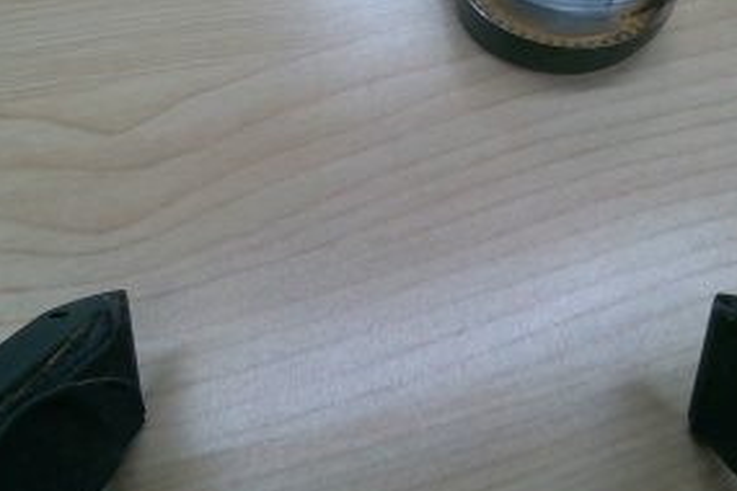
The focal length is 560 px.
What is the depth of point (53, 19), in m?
0.135
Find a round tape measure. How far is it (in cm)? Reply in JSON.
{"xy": [557, 32], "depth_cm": 12.1}
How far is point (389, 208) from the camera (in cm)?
11.3
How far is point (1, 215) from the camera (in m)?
0.113
